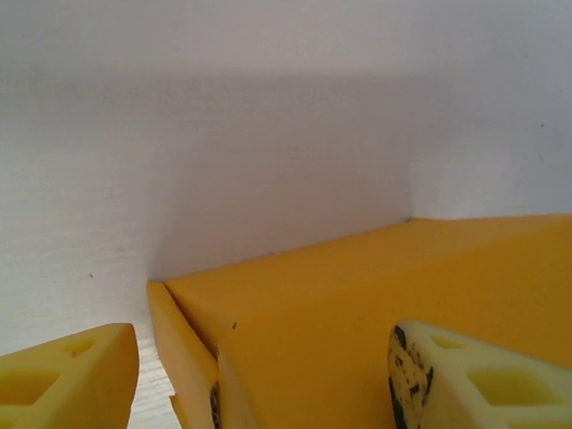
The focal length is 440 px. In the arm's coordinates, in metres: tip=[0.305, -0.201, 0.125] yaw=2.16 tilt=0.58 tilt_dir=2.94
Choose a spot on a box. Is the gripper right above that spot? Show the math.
Box: at (244, 369)
Going straight down, the gripper lands at: (250, 331)
Error right in the image ≈ -0.004 m
Error up in the image ≈ -0.006 m
Image right, in the arm's axes = (cos(yaw), sin(yaw)) = (cos(2.16), sin(2.16)) = (-0.556, 0.831)
Image up, in the arm's axes = (-sin(yaw), cos(yaw)) = (-0.831, -0.556)
Move = error right · image right + error up · image up = -0.004 · (-0.556, 0.831) + (-0.006) · (-0.831, -0.556) = (0.007, 0.000) m
New position = tip + move = (0.305, -0.201) + (0.007, 0.000) = (0.312, -0.201) m
Length of the move = √(0.007² + 0.000²) = 0.007 m
Lined up (within 0.02 m)? 0.007 < 0.02, so yes
